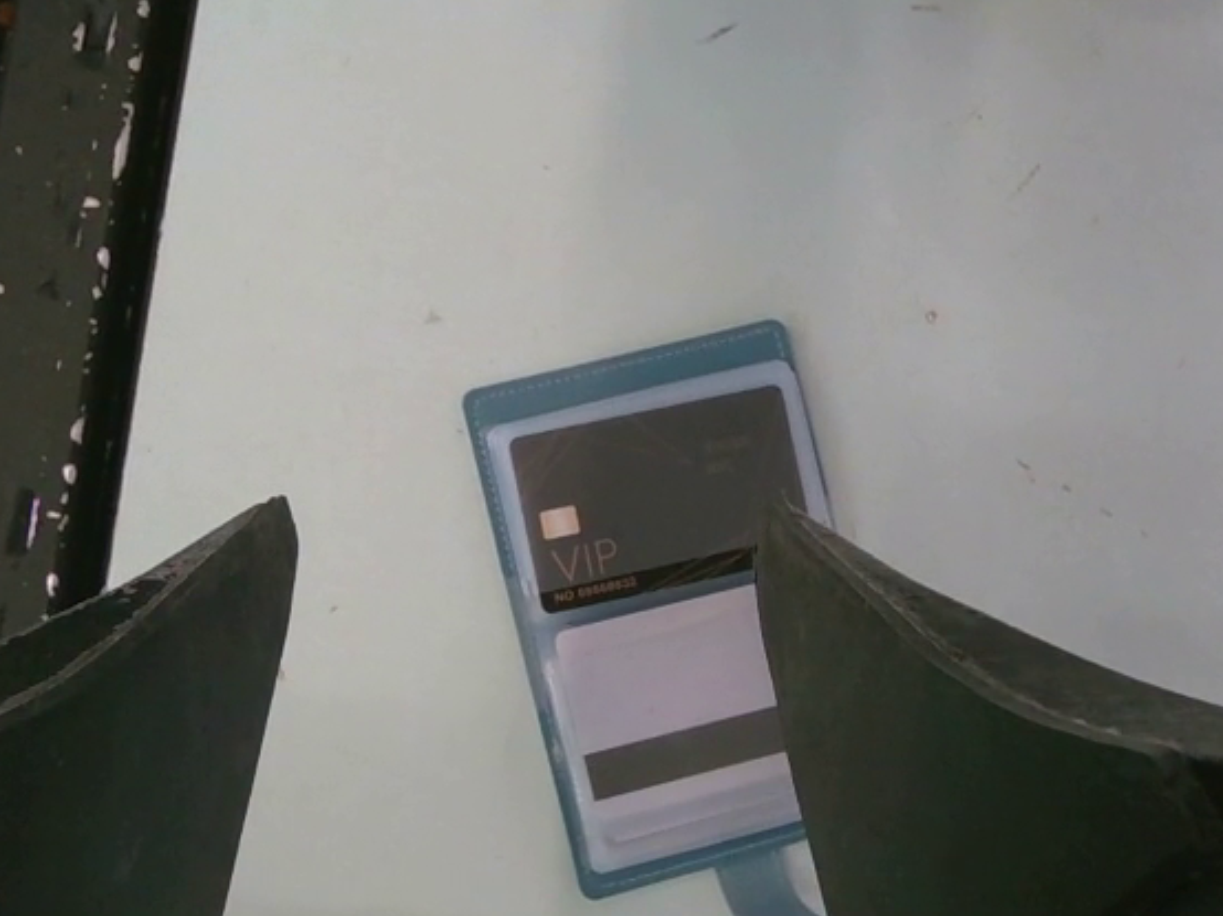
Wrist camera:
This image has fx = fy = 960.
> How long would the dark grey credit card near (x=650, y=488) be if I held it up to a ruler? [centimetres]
approx. 8 cm
